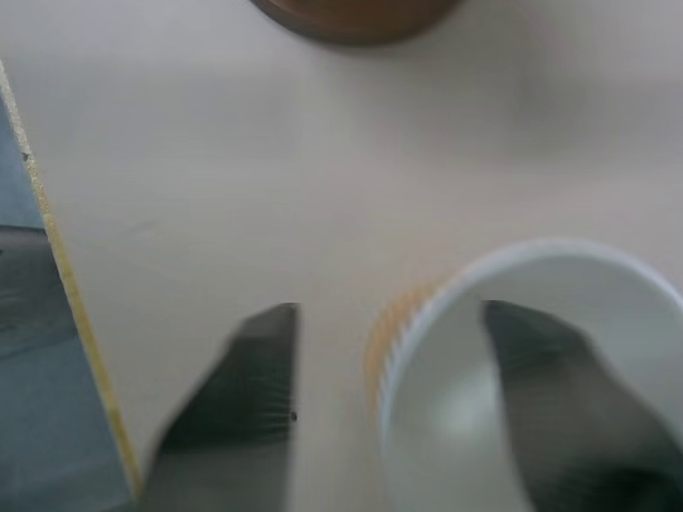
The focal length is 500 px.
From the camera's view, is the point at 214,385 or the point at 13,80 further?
the point at 13,80

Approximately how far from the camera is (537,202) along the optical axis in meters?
0.185

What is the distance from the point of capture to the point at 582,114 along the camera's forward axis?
19.1 centimetres

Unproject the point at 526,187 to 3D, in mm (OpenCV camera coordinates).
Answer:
(69, -25, 185)

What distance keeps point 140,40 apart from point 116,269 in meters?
0.077

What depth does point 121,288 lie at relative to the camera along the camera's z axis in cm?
16.6

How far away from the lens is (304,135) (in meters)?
0.175

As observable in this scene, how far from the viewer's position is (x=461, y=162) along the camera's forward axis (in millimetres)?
182

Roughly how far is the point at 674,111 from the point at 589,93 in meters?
0.039

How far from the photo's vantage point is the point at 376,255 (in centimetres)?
17.6

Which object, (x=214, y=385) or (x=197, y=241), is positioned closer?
(x=214, y=385)

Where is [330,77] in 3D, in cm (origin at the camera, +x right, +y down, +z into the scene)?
(-0.4, -6.2, 17.6)

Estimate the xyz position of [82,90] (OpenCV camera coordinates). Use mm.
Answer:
(-85, -54, 164)

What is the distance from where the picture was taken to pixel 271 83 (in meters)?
0.173

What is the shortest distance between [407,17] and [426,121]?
0.119 feet

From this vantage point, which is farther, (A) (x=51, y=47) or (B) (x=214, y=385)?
(A) (x=51, y=47)

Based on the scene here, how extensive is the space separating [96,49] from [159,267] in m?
0.075

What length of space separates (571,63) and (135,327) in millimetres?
186

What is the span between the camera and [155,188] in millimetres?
167

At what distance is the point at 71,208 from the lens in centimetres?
16.4
